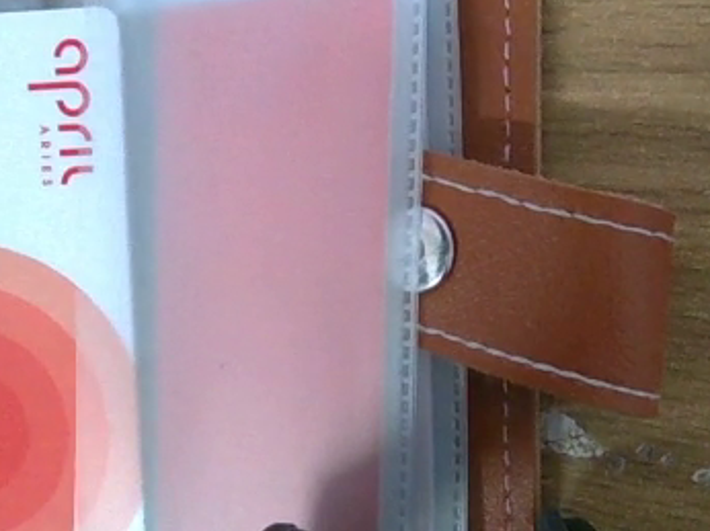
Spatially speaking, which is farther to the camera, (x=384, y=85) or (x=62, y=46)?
(x=62, y=46)

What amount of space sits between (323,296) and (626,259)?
0.035 m

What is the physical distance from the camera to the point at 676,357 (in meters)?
0.088

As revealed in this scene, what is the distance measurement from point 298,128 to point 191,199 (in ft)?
0.059

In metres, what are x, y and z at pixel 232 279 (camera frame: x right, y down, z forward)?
(-0.015, 0.002, 0.100)

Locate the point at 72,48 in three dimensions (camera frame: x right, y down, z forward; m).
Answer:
(-0.037, -0.029, 0.109)

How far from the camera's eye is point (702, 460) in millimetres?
87

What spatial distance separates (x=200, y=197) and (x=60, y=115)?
0.024 metres

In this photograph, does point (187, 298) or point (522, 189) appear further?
point (187, 298)

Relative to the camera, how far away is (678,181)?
88 millimetres

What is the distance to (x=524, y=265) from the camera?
82 millimetres

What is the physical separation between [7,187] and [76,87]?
1.7cm

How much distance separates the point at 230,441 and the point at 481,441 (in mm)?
32

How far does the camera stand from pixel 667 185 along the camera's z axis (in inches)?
3.47

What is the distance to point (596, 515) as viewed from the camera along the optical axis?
0.092m

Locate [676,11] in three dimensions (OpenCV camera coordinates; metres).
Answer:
(0.036, -0.028, 0.087)

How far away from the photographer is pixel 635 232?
78 mm

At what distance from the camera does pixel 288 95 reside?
0.094 metres

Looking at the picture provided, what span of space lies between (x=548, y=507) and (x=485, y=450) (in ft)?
0.040

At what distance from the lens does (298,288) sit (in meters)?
0.095
